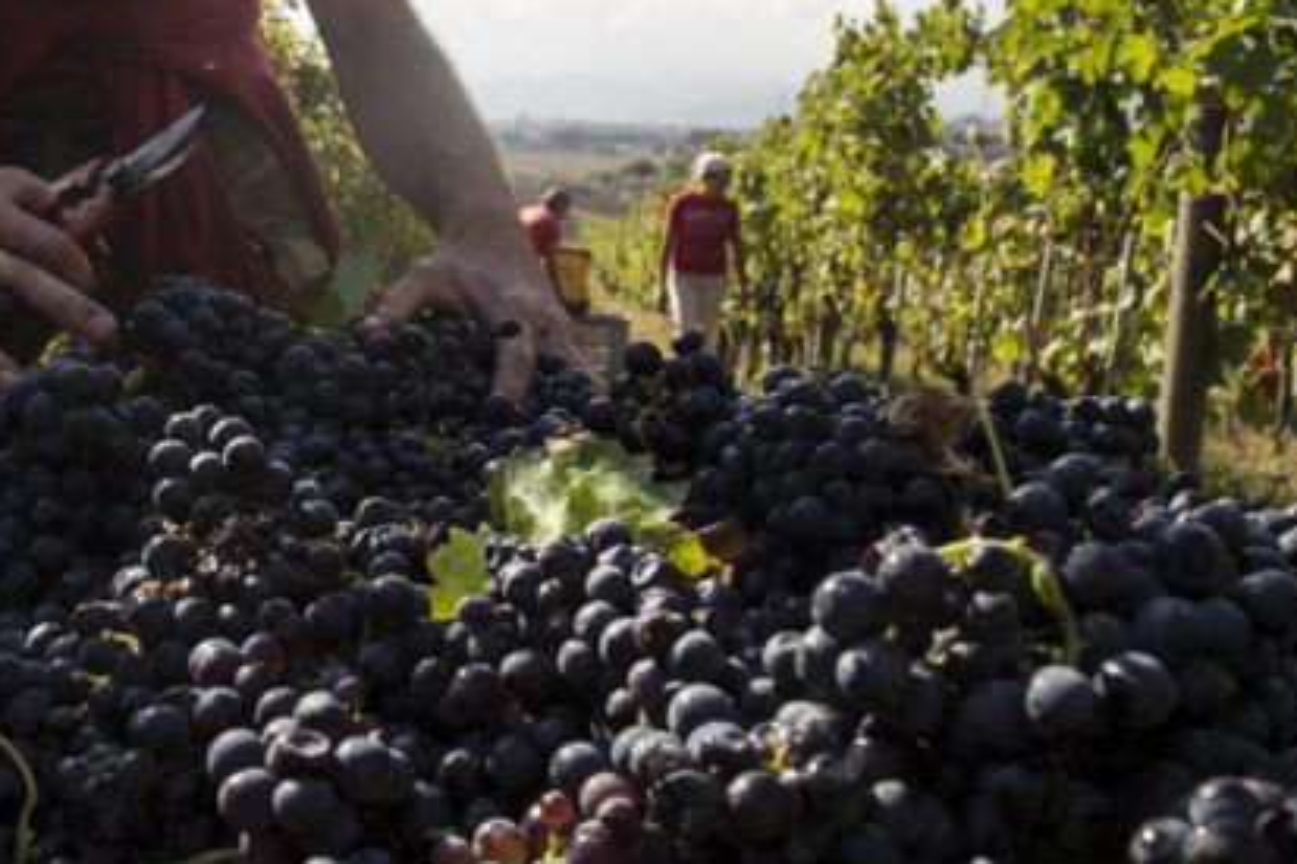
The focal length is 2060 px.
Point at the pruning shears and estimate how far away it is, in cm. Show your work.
Pixel: (120, 177)
Edges: (51, 221), (205, 114)
Size in the image = sqrt((205 - 51)**2 + (221 - 114)**2) = 188 px
Real size ~ 14.4 cm
Distance from the camera = focal length * real size / size in the image = 2060 * 14.4 / 188 = 157.8 cm
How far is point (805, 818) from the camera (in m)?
1.004
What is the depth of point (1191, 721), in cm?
102.2
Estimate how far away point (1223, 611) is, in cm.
102.3
